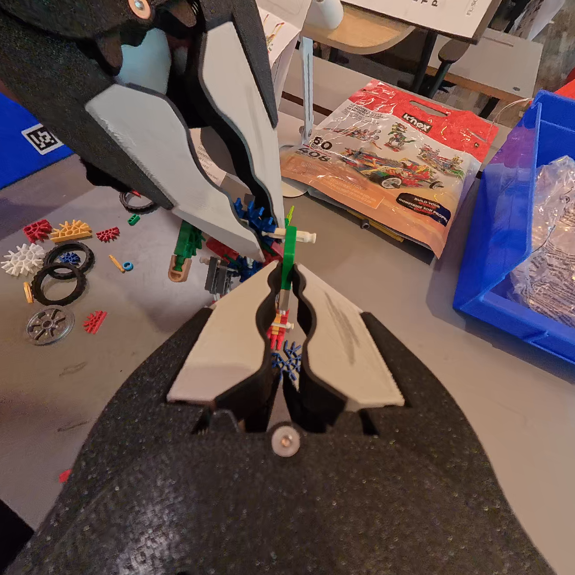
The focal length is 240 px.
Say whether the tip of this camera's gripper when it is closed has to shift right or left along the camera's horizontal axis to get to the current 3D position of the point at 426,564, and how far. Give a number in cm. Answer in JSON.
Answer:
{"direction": "right", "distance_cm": 2.1}

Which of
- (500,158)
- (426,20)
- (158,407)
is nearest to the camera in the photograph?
(158,407)

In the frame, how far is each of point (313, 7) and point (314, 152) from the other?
0.176m

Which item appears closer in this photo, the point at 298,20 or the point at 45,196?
the point at 298,20

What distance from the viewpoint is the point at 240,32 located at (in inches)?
3.87

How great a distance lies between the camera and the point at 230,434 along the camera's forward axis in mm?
52

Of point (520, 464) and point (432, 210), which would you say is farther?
point (432, 210)

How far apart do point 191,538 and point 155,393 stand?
0.113ft

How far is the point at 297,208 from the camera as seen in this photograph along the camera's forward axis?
319mm

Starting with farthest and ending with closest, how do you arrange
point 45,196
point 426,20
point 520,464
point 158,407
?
point 45,196 > point 520,464 > point 426,20 > point 158,407

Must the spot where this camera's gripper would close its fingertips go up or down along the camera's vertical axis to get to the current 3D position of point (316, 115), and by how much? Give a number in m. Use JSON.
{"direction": "up", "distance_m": 0.282}

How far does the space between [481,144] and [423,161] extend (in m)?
0.138

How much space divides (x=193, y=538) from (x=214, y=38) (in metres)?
0.149

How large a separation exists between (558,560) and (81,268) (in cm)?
48.2

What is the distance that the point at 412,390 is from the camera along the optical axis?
6.6cm

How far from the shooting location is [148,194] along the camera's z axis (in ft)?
0.326

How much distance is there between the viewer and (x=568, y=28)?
3.379 meters

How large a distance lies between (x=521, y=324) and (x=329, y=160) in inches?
11.59

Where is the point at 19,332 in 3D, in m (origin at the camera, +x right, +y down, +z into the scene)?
(-0.252, 0.042, 0.226)

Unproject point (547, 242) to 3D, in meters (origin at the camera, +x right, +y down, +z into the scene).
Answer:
(0.275, -0.048, 0.255)

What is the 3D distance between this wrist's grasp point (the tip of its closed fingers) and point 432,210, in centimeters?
25.2

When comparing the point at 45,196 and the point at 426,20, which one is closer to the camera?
the point at 426,20

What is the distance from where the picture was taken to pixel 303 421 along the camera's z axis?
21.1 centimetres

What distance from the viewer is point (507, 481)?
20.2 cm

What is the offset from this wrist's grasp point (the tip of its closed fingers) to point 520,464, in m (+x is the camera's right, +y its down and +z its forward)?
(0.200, 0.167, 0.055)

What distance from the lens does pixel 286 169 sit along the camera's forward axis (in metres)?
0.334

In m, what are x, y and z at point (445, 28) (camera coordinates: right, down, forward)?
(0.115, -0.189, 0.176)
